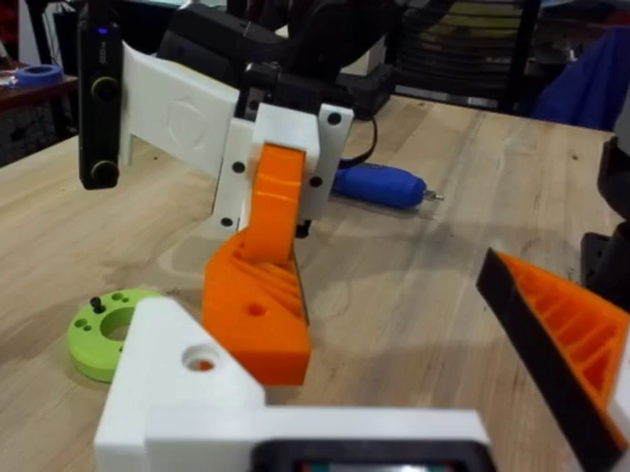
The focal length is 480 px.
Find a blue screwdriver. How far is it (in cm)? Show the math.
Pixel: (377, 185)
Edge pixels: (384, 205), (393, 168)
Span in the image = √((393 − 384)² + (205 − 168)²) = 38 px
True span ≈ 4.4 cm
Depth = focal length × true span / span in the image = 480 × 4.4 / 38 = 55.6 cm
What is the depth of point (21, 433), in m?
0.319
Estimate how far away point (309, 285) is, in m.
0.448
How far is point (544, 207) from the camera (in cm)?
57.4
